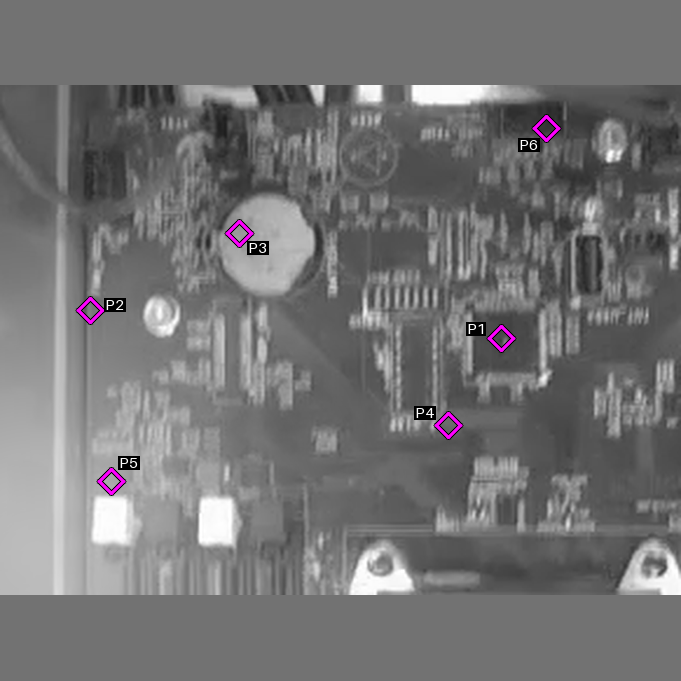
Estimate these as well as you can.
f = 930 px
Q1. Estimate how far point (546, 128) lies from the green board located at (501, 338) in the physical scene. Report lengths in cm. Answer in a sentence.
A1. The distance separating the green board located at (501, 338) and point (546, 128) is roughly 4.5 cm.

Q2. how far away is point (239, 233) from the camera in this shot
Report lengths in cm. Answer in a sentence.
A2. From the lens, point (239, 233) is about 19.4 cm away.

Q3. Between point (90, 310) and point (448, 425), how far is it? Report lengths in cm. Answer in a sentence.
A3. The distance separating point (448, 425) and point (90, 310) is roughly 7.9 cm.

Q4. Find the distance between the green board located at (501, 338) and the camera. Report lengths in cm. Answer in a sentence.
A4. The camera sees the green board located at (501, 338) at a depth of 19.0 cm.

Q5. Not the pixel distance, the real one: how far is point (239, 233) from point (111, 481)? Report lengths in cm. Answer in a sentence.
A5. Between point (239, 233) and point (111, 481), the distance is 5.9 cm.

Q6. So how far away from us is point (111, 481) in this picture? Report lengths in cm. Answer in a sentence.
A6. Point (111, 481) lies at roughly 20.4 cm from the camera.

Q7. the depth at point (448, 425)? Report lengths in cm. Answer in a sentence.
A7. Along the camera's viewing axis, point (448, 425) is 19.2 cm out.

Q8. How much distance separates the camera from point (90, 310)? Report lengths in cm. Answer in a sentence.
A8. In this image, the depth of point (90, 310) is roughly 20.5 cm.

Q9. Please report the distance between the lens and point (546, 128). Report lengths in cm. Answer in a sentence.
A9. From where the picture was taken, point (546, 128) is about 18.7 cm away.

